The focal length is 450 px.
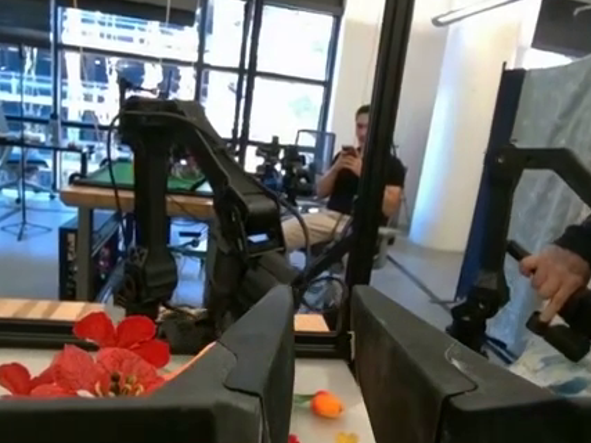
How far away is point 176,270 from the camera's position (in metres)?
0.735

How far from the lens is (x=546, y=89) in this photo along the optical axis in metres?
2.710

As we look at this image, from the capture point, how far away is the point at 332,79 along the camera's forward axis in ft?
15.514

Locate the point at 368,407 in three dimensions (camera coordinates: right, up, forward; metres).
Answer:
(0.015, -0.038, 0.091)

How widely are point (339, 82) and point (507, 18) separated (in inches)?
63.44

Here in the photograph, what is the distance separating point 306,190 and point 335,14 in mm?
3055

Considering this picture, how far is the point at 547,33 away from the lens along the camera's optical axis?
476.5 centimetres

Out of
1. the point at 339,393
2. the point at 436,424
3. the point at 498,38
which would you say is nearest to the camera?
the point at 436,424

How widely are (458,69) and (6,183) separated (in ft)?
14.876

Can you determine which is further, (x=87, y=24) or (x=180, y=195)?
(x=87, y=24)

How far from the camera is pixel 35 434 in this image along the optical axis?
0.035 m

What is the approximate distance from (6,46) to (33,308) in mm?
4359

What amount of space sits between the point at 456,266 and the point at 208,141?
408.8 cm

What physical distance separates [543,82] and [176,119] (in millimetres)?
2767

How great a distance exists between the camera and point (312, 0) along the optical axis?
463.2 cm

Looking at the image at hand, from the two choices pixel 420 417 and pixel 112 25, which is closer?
pixel 420 417

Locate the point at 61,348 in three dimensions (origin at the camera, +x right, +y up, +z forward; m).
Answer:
(-0.390, -0.211, 0.727)

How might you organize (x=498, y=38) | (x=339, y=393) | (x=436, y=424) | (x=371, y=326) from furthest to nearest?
(x=498, y=38)
(x=339, y=393)
(x=371, y=326)
(x=436, y=424)

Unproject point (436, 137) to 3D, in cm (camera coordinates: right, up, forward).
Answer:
(140.0, 83.2, 452.5)

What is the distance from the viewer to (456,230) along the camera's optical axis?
4424 mm

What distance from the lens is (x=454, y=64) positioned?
431.1cm

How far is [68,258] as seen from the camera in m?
2.611

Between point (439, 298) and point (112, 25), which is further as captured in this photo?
point (112, 25)
